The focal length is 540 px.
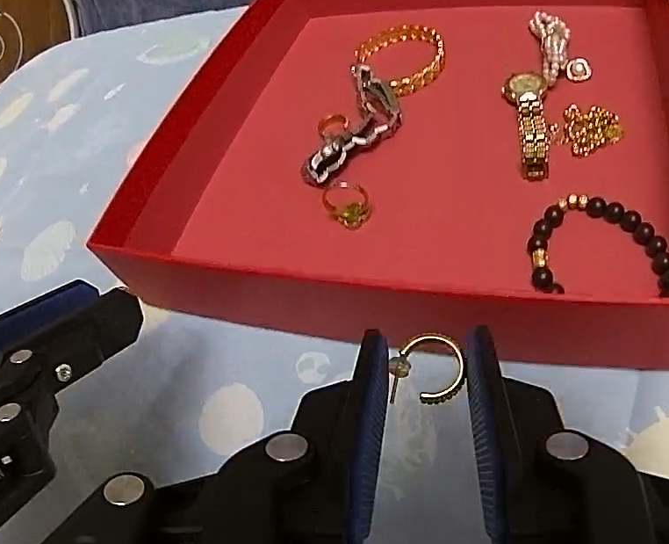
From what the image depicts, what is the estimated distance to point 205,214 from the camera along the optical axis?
27.7 cm

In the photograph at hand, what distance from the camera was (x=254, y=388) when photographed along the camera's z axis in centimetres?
21.3

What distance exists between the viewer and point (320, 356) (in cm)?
21.2

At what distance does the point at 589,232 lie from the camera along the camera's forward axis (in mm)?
200

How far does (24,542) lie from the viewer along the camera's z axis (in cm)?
20.1

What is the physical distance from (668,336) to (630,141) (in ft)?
0.383

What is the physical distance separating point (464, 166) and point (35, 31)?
3.735ft

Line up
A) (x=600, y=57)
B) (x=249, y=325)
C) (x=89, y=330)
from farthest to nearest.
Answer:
1. (x=600, y=57)
2. (x=249, y=325)
3. (x=89, y=330)

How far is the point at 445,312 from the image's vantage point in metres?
0.167

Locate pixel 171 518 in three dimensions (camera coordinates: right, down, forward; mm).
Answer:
(-27, 39, 76)

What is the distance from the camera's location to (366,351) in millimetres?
116

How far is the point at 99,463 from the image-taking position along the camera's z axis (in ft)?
0.707

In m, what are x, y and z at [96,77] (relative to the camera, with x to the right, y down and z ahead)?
(-0.219, -0.163, 0.429)

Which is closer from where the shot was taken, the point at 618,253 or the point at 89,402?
the point at 618,253

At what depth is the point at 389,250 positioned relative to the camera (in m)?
0.228

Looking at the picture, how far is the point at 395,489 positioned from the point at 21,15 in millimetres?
1202

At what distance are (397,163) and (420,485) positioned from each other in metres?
0.150

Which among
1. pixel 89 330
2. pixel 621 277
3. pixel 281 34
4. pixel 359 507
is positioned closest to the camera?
pixel 359 507

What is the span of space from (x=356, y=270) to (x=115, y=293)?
0.104 meters

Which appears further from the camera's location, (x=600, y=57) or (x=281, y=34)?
(x=281, y=34)

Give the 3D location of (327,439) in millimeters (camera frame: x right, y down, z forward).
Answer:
(-2, 29, 91)

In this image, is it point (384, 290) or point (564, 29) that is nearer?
point (384, 290)

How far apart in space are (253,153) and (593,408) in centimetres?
21.5
